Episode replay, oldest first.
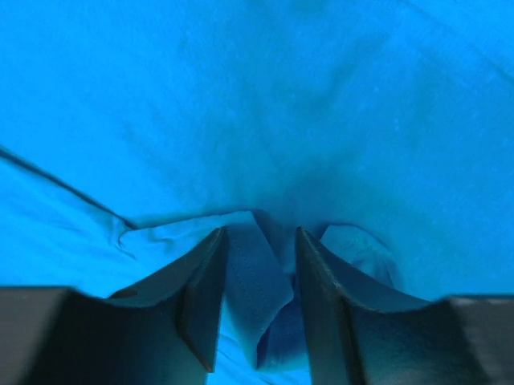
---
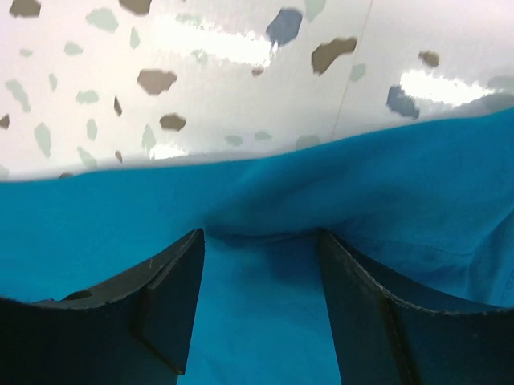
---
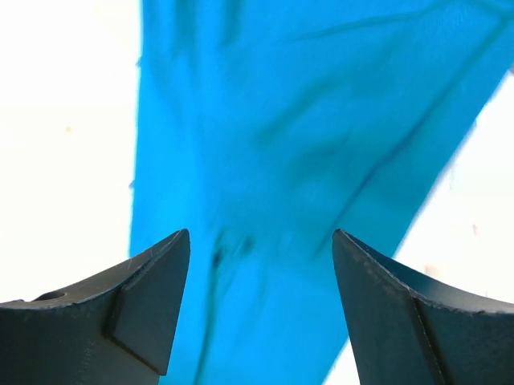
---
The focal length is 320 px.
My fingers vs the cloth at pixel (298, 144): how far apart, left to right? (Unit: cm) About 2.3 centimetres to the right.
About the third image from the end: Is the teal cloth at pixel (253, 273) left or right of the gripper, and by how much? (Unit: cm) 0.4 centimetres to the left, more or less.
